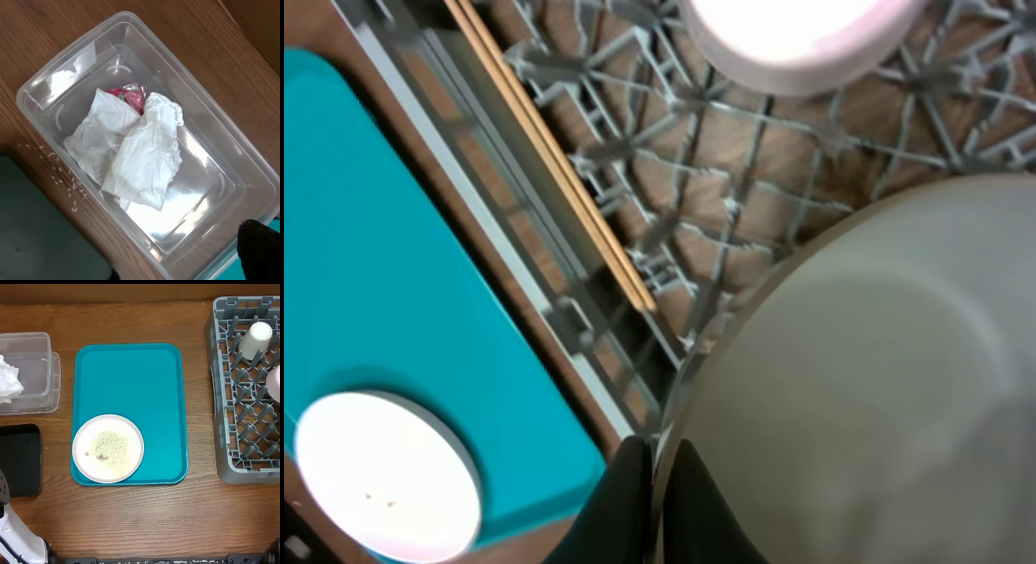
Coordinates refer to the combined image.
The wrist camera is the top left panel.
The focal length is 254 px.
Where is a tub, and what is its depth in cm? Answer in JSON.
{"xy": [243, 168], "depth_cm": 36.5}
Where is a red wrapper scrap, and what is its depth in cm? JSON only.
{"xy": [128, 94], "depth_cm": 38.7}
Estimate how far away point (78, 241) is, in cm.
37.9
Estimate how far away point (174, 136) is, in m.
0.37
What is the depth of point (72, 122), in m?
0.40
